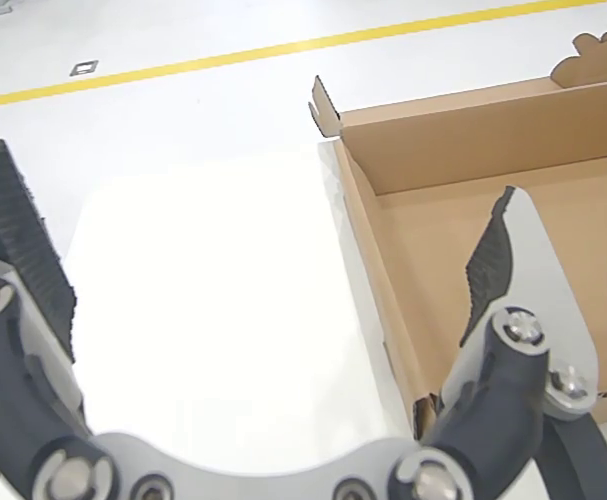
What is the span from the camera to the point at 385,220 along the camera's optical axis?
0.401 m

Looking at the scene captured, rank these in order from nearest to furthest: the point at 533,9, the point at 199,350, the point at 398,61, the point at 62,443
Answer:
the point at 62,443 < the point at 199,350 < the point at 398,61 < the point at 533,9

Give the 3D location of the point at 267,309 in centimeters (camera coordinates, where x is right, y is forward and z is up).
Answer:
(-2.7, 36.3, -4.3)

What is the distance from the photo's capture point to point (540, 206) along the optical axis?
39.5 cm

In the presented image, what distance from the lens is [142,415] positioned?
12.30 inches

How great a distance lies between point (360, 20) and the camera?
6.761 ft

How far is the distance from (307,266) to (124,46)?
223.7cm

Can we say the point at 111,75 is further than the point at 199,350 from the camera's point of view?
Yes

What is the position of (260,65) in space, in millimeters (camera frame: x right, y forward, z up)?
(-172, 1895, 761)

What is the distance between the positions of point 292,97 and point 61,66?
1.249m

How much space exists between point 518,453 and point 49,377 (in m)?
0.071

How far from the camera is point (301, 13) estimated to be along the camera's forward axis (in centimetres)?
216.8

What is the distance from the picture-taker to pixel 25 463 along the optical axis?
64 millimetres

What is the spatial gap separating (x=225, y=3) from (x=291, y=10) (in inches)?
16.31

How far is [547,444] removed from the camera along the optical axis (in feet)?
0.286

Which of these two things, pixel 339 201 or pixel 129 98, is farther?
pixel 129 98

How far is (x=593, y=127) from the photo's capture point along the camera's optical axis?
40.6 cm

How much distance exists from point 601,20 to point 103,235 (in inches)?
85.57

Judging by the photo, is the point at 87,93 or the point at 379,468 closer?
the point at 379,468

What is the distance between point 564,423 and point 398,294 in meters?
0.263

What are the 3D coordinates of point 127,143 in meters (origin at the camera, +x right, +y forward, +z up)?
(-0.639, 1.658, 0.381)

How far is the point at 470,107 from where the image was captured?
39.1 centimetres

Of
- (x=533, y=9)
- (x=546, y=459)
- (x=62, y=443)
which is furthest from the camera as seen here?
(x=533, y=9)
